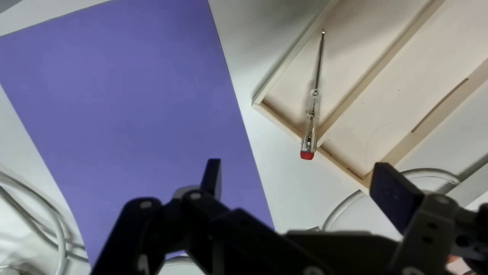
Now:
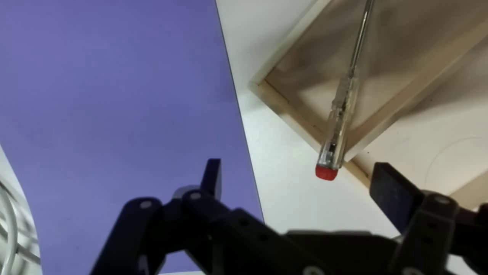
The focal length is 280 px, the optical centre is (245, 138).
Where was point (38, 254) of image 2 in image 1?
[84, 255]
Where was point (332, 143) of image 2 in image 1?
[309, 136]
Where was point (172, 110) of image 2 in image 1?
[196, 127]
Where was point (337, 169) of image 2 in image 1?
[314, 152]
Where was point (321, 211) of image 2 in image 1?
[304, 183]
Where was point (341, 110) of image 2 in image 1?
[311, 115]
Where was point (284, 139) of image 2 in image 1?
[275, 138]
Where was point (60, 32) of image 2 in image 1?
[108, 79]
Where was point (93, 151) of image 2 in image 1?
[133, 164]
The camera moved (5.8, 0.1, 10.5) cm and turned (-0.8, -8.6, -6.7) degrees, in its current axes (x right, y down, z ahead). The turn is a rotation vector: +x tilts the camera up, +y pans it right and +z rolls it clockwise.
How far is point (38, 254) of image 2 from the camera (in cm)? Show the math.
Same point in image 1: (84, 255)
Lens distortion: small
Without the rotation = (84, 255) rotated by (0.8, 8.6, 6.7) degrees = (125, 226)
Parallax in x = 125 - 38 = 87 px
Pixels from centre = 125 - 245 = -120 px
Depth = (focal length * move right - pixels from centre * move ahead) / parallax = (280 * 5.8 - (-120) * 10.5) / 87 = (1624 - (-1260)) / 87 = 2884 / 87 = 33.1 cm
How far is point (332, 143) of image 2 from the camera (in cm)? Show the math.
Same point in image 1: (309, 136)
Lens distortion: small
Without the rotation = (309, 136) rotated by (0.8, 8.6, 6.7) degrees = (355, 142)
Parallax in x = 355 - 332 = 23 px
Pixels from centre = 355 - 245 = 110 px
Depth = (focal length * move right - pixels from centre * move ahead) / parallax = (280 * 5.8 - 110 * 10.5) / 23 = (1624 - 1155) / 23 = 469 / 23 = 20.4 cm
